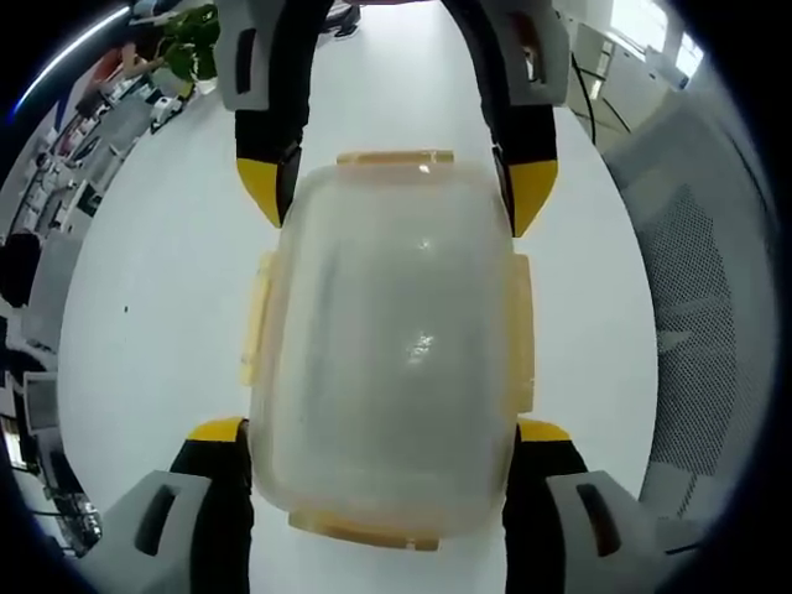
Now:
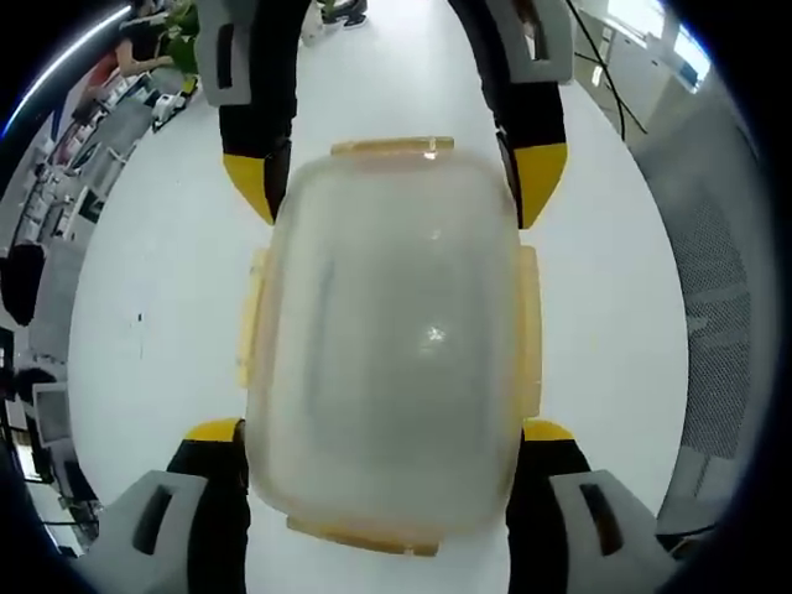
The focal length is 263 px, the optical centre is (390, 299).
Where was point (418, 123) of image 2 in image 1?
[409, 135]
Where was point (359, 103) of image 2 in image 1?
[357, 114]
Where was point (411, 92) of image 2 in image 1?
[407, 104]
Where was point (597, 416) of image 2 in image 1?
hidden
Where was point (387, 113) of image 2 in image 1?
[382, 125]
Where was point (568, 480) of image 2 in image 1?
on the gripper
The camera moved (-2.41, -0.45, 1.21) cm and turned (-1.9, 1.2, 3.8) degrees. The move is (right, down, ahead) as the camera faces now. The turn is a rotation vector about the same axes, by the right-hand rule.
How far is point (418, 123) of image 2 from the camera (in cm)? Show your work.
Same point in image 1: (409, 135)
Lens distortion: too large to triangulate
Depth by eye ≈ 21.1 cm
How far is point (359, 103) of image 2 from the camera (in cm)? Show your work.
Same point in image 1: (357, 114)
Lens distortion: too large to triangulate
Depth by eye ≈ 23.6 cm
